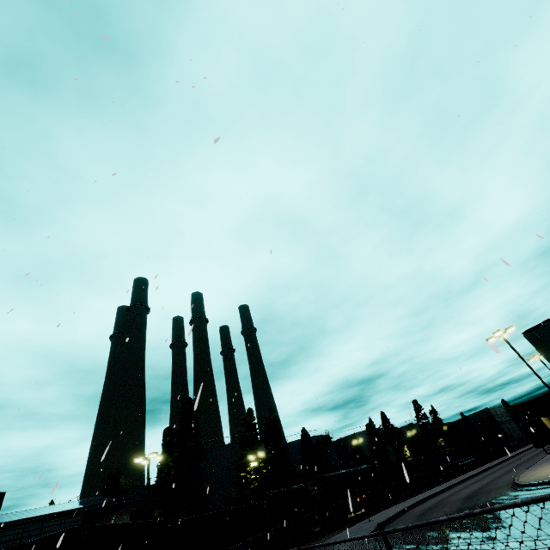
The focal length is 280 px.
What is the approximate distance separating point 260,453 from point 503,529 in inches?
1235

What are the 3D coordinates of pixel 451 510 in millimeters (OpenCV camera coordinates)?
(13345, 17761, 20781)

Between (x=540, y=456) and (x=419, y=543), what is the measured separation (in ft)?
129

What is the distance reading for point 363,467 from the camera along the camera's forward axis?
38094 millimetres

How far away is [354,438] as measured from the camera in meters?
60.2

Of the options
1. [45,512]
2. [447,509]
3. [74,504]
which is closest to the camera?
[447,509]

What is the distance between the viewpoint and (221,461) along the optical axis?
42031mm

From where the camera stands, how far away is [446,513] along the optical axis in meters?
20.1

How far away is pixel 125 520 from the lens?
84.0 ft

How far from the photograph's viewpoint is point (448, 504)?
24234 mm

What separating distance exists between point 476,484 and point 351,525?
48.9 ft

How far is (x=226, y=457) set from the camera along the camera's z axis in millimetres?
42625

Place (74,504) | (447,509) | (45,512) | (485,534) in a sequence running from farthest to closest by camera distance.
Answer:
(74,504) > (45,512) > (447,509) > (485,534)

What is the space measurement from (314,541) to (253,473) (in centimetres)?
1274

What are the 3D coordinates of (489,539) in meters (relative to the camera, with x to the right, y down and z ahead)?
(8.58, 10.57, 11.00)

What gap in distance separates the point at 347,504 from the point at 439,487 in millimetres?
17256

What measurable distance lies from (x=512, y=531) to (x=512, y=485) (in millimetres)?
15298

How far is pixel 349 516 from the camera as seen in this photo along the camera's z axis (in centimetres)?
4309

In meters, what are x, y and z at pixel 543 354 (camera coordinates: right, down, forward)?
(18.78, 5.56, 19.23)

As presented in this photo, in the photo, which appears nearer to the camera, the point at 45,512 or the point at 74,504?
the point at 45,512

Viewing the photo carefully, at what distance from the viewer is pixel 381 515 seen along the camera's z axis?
3033 cm

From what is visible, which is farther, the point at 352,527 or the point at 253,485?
the point at 253,485
